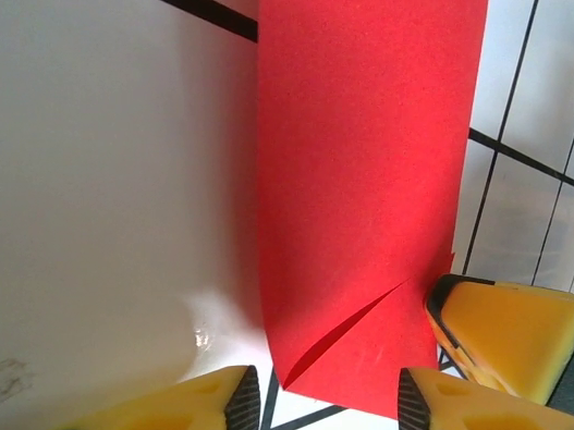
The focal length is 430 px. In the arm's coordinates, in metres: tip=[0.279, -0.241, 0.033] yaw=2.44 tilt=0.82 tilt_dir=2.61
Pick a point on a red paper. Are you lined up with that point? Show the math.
Red paper: pixel (369, 49)
Where the gripper would land if lowered vertically: (270, 348)
Offset right in the image ≈ 0.033 m
Offset up in the image ≈ 0.070 m
Image right, in the arm's axes = (cos(yaw), sin(yaw)) = (cos(2.44), sin(2.44)) = (-0.764, 0.645)
Image up, in the arm's axes = (-sin(yaw), cos(yaw)) = (-0.645, -0.764)
Move = offset right × image right + offset up × image up = 0.033 × (-0.764, 0.645) + 0.070 × (-0.645, -0.764) = (-0.070, -0.032) m
New position = tip + move = (0.279, -0.241) + (-0.070, -0.032) = (0.209, -0.273) m
Length of the move = √((-0.070)² + (-0.032)²) = 0.077 m
Lined up (within 0.02 m)? 0.077 ≥ 0.02, so no
